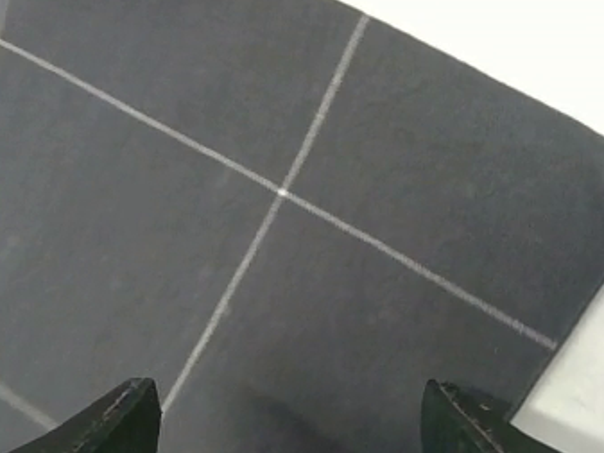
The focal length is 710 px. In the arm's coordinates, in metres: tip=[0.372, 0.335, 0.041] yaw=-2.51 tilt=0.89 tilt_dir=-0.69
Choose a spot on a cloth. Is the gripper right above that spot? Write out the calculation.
Cloth: at (79, 192)
Spot straight below the gripper: (318, 380)
Error right in the image ≈ -0.067 m
Error up in the image ≈ 0.049 m
Image right, in the arm's axes = (cos(yaw), sin(yaw)) = (cos(-2.51), sin(-2.51)) = (-0.807, -0.590)
Image up, in the arm's axes = (-sin(yaw), cos(yaw)) = (0.590, -0.807)
Move = error right × image right + error up × image up = -0.067 × (-0.807, -0.590) + 0.049 × (0.590, -0.807) = (0.083, 0.000) m
Goal = tip + move = (0.372, 0.335) + (0.083, 0.000) = (0.455, 0.335) m
Length of the move = √(0.083² + 0.000²) = 0.083 m
Lined up (within 0.02 m)? 0.083 ≥ 0.02, so no
